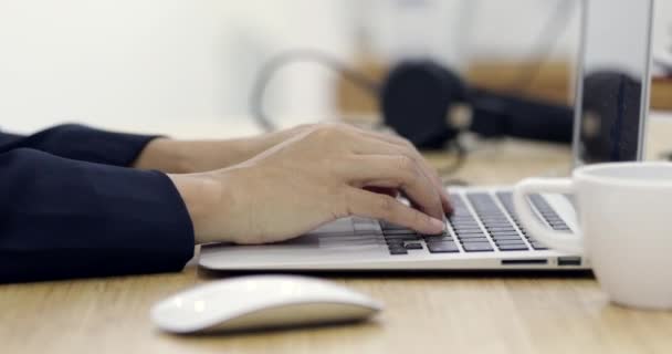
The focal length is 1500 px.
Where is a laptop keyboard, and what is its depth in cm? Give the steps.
Location: (475, 227)
Edge pixels: (385, 240), (557, 216)
Size in the image = √((557 - 385)² + (240 - 216)²) = 174 px
True size ≈ 10.1 cm
Distance = focal length × true size / size in the image = 1500 × 10.1 / 174 = 87.1 cm
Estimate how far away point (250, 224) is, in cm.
84.7
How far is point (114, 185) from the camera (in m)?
0.84
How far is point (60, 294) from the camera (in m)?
0.81
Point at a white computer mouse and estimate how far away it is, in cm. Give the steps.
Location: (261, 304)
Edge pixels: (150, 313), (378, 302)
Size in the image = √((378 - 150)² + (313 - 302)²) = 228 px
True size ≈ 11.2 cm
Distance = focal length × true size / size in the image = 1500 × 11.2 / 228 = 73.7 cm
